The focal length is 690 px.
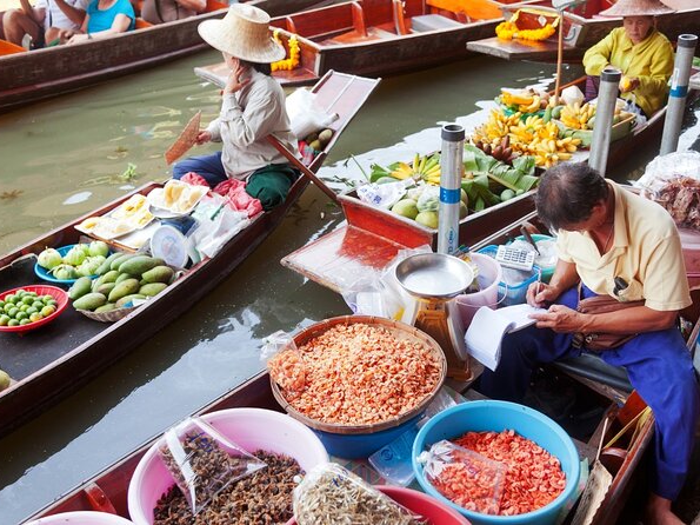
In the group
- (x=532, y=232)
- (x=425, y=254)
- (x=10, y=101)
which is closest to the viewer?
(x=425, y=254)

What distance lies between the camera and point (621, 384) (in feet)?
9.01

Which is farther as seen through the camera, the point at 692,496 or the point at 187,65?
the point at 187,65

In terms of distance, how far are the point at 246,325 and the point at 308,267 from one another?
592mm

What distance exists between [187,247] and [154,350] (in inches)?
25.1

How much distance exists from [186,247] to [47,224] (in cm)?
178

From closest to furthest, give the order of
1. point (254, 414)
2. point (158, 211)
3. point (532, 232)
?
point (254, 414), point (532, 232), point (158, 211)

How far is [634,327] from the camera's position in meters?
2.53

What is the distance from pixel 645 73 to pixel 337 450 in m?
4.31

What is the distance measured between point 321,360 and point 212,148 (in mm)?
4240

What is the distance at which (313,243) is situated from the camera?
4.20 metres

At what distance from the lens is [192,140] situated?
14.6 feet

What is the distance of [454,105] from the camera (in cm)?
729

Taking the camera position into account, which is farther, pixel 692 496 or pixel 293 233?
pixel 293 233

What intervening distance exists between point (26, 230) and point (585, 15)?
644 cm

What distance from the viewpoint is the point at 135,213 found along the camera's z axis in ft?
14.6

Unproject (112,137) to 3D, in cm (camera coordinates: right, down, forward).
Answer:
(-230, -121, 667)

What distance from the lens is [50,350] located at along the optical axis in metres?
3.71

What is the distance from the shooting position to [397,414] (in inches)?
89.9

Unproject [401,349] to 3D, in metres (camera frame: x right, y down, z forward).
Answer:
(0.19, 0.32, 2.55)

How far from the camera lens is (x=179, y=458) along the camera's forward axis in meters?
2.09

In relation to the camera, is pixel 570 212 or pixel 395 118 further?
pixel 395 118

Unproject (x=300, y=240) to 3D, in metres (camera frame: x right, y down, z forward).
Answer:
(-0.36, -0.16, 4.99)
